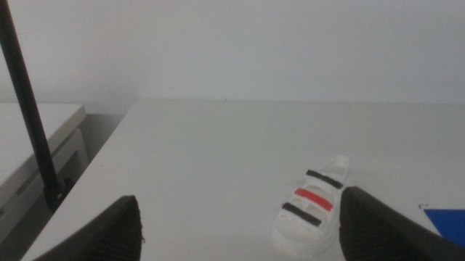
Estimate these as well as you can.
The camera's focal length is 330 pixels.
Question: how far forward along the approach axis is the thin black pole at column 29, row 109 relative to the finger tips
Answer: 31.9 centimetres

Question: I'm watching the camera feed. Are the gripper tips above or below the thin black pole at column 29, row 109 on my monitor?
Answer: below

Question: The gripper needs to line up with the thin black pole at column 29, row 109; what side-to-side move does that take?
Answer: left by 27.0 centimetres

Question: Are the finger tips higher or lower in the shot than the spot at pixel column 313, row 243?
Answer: higher

